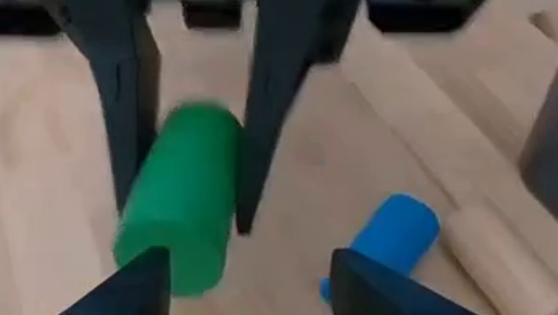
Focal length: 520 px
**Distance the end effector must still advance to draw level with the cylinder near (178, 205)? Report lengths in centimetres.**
2.4 centimetres.

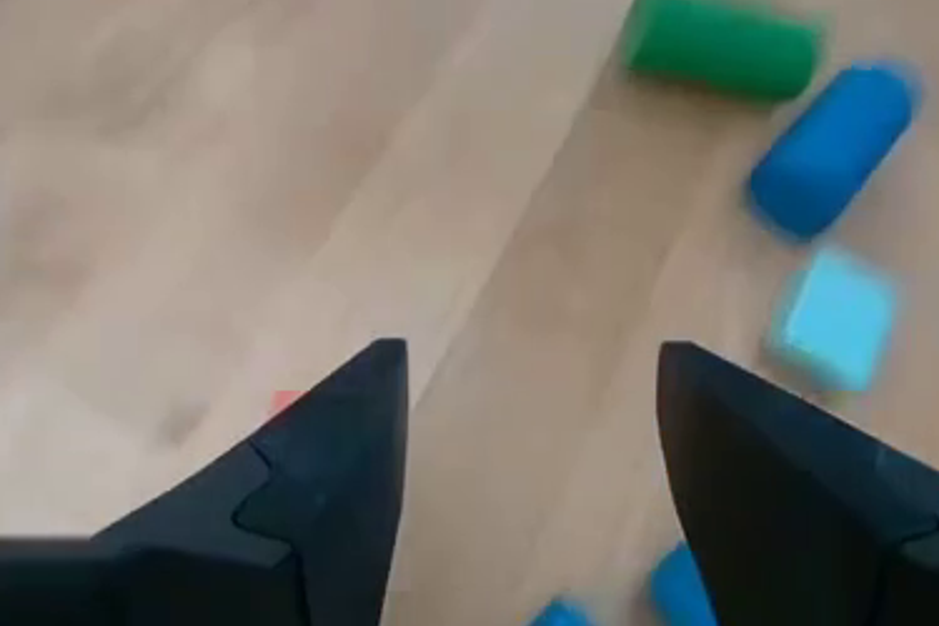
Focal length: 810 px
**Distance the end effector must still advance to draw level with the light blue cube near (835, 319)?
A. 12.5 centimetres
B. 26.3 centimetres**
A.

